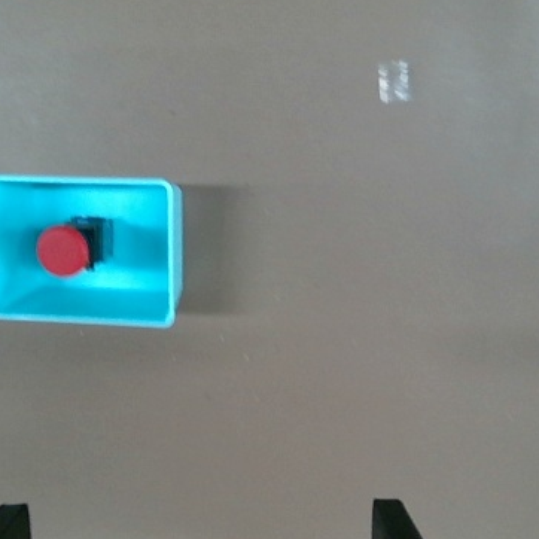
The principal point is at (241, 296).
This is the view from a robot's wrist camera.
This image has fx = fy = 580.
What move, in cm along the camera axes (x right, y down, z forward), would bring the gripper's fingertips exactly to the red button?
(-11.9, -9.7, 25.4)
